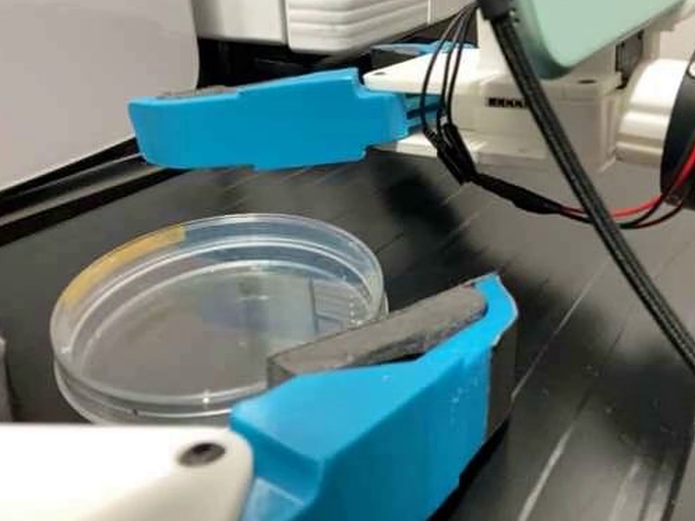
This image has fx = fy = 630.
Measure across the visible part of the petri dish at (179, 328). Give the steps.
Physical size ≈ 8.6 cm
Opposite edges: (52, 349), (383, 290)
Apparent size = √((383 - 52)² + (349 - 290)²) = 336 px
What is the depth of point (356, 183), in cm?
30.1
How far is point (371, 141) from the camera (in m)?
0.225
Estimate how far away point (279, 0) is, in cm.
36.0
